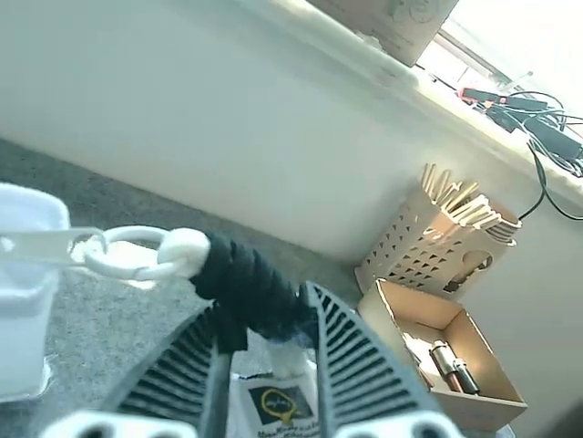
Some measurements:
What's the range from the camera to the point at (66, 201)?
Options: 35 in | 16 in
16 in
Of the two, the point at (219, 48) and the point at (419, 326), which one is farther back?
Options: the point at (219, 48) | the point at (419, 326)
the point at (419, 326)
What's the depth to the point at (221, 34)?
Options: 27 in | 46 in | 16 in
16 in
Depth ordering question: the point at (360, 60) in front of the point at (529, 208) relative to the camera?
Options: No | Yes
Yes
is the camera less than 30 in away from the point at (291, 34)
Options: Yes | No
Yes
